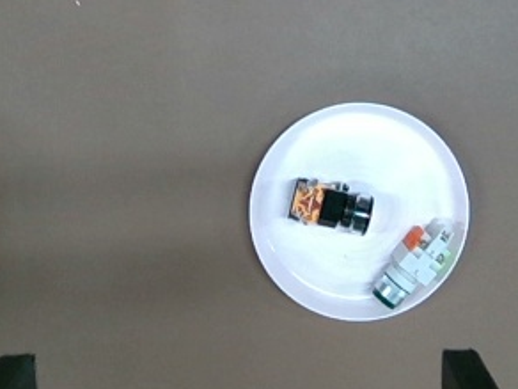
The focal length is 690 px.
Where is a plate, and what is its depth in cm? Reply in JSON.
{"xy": [376, 148], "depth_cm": 58.5}
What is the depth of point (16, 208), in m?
0.594
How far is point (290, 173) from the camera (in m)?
0.587
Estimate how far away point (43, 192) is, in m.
0.594
